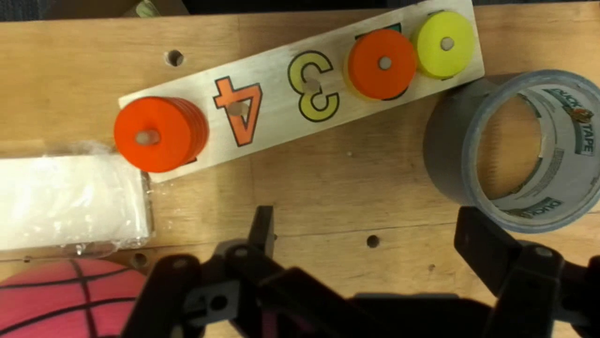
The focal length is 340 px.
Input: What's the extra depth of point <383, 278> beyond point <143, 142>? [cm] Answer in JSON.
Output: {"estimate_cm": 9.1}
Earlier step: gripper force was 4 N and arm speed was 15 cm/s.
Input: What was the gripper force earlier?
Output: 4 N
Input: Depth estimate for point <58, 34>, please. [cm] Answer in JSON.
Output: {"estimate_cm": 20.0}
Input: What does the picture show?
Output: A black gripper is above a wooden surface with a numbered peg board holding colored rings, a roll of duct tape, a white package in clear plastic and a pink ball with black lines.
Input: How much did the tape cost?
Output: Can't tell from the photo.
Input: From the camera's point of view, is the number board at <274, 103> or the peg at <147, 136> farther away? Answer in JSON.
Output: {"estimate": "number board"}
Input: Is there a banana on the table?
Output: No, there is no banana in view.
